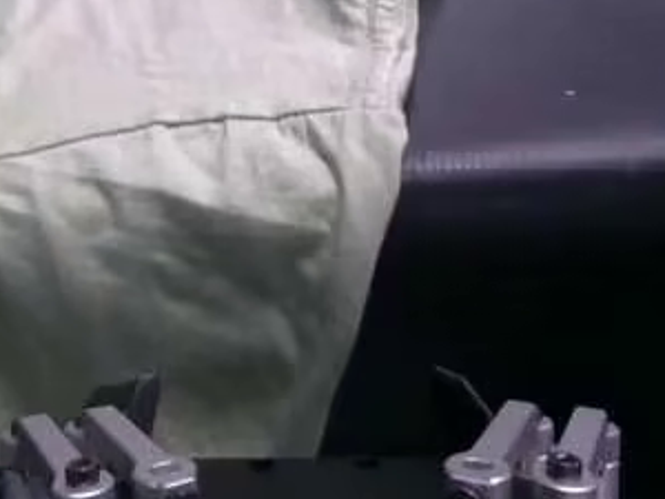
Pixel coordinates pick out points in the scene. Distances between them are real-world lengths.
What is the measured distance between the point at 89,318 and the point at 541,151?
0.15m

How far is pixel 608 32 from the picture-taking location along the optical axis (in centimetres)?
25.8

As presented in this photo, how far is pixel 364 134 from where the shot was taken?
21.4 centimetres

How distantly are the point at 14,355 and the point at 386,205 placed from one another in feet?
0.42

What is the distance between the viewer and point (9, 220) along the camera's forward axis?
211 mm

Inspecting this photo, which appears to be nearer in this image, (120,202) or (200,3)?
(120,202)

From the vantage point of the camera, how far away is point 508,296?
23.9cm

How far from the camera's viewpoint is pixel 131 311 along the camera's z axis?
0.723ft

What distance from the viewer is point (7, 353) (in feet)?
0.76

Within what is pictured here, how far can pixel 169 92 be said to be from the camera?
0.24m

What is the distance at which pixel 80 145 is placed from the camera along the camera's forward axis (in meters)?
0.22

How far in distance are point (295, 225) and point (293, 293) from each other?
0.073 ft

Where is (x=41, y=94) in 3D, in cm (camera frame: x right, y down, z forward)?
(-10.1, -5.3, 24.2)

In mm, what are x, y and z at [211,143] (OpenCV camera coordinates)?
(-37, -32, 219)

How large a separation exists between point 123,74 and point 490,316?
14.8cm

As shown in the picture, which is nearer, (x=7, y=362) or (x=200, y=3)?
(x=7, y=362)

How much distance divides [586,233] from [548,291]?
0.074 ft

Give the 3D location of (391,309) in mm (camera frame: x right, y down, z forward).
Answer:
(18, 19, 237)

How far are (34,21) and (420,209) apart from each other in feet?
0.55

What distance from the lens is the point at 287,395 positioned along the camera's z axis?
23.1 cm

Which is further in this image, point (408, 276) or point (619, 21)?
point (619, 21)
